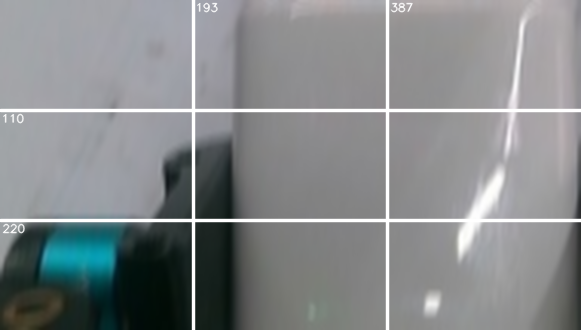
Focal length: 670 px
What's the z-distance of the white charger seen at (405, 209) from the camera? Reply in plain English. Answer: Roughly 3.7 inches.
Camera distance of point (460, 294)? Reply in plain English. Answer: Somewhere near 3.6 inches.
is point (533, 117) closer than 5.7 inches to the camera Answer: Yep
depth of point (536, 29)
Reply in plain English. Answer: The camera is 3.7 inches from point (536, 29).
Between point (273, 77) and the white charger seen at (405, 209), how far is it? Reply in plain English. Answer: Roughly 1.1 inches in a straight line.
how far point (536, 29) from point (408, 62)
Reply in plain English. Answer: Approximately 0.8 inches.
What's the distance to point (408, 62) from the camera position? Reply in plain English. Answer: I'd say 3.8 inches.
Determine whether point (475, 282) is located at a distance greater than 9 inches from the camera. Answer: Nope
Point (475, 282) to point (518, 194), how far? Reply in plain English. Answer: 0.6 inches
